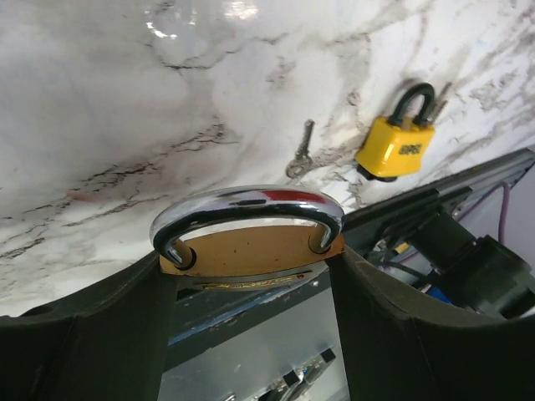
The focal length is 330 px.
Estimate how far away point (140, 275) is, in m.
0.10
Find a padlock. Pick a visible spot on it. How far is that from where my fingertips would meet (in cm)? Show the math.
Where the fingertips would meet: pixel (255, 245), depth ≈ 14.9 cm
Padlock: pixel (390, 154), depth ≈ 21.9 cm
Forward = object depth − fingertip depth = 21.9 − 14.9 = 7.0 cm
Right of the fingertips ≈ 8.7 cm
Down from the fingertips ≈ -5.2 cm
Straight-line distance = √(forward² + right² + down²) = √(7.0² + 8.7² + (-5.2)²) = 12.3 cm
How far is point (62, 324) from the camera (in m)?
0.06
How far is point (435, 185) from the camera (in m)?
0.40
